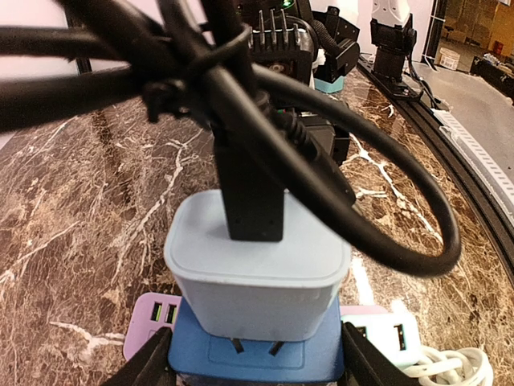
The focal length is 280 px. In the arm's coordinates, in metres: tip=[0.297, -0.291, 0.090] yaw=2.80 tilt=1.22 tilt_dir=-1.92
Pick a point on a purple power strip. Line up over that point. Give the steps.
Purple power strip: pixel (156, 310)
Going straight down, the gripper lands at: (256, 340)
Offset right in the picture: about -0.061 m
Offset up in the picture: about 0.031 m
Picture right, in the arm's axes = (cos(yaw), sin(yaw)) = (cos(2.80), sin(2.80)) = (-0.942, 0.335)
Picture up, in the arm's axes = (-sin(yaw), cos(yaw)) = (-0.335, -0.942)
Move = offset right * picture right + offset up * picture up = -0.061 * (-0.942, 0.335) + 0.031 * (-0.335, -0.942) = (0.047, -0.050) m
Goal = tip + move = (0.297, -0.291) + (0.047, -0.050) = (0.344, -0.341) m
Length of the move = sqrt(0.047^2 + (-0.050)^2) = 0.069 m
Lined up already (within 0.02 m)? 0.069 >= 0.02, so no
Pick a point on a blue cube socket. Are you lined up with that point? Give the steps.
Blue cube socket: pixel (206, 358)
Going straight down, the gripper lands at: (256, 340)
Offset right in the picture: about -0.017 m
Offset up in the picture: about -0.009 m
Picture right, in the arm's axes = (cos(yaw), sin(yaw)) = (cos(2.80), sin(2.80)) = (-0.942, 0.335)
Picture up, in the arm's axes = (-sin(yaw), cos(yaw)) = (-0.335, -0.942)
Move = offset right * picture right + offset up * picture up = -0.017 * (-0.942, 0.335) + (-0.009) * (-0.335, -0.942) = (0.019, 0.003) m
Goal = tip + move = (0.297, -0.291) + (0.019, 0.003) = (0.316, -0.288) m
Length of the move = sqrt(0.019^2 + 0.003^2) = 0.019 m
Lined up (within 0.02 m)? 0.019 < 0.02, so yes
